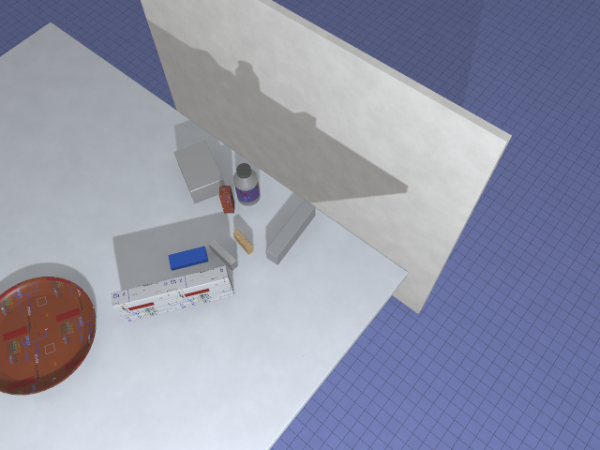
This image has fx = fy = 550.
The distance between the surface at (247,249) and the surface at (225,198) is 0.118m.
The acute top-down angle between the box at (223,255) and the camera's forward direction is 43 deg.
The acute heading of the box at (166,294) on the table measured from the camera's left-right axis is 15 deg.
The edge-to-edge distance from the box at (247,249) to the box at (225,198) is 0.056m.
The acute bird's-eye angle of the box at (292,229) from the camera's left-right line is 56 deg.
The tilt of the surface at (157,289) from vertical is 90 deg.
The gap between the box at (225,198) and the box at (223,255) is 0.078m.
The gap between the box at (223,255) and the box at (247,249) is 0.032m.
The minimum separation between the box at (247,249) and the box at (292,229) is 0.032m.
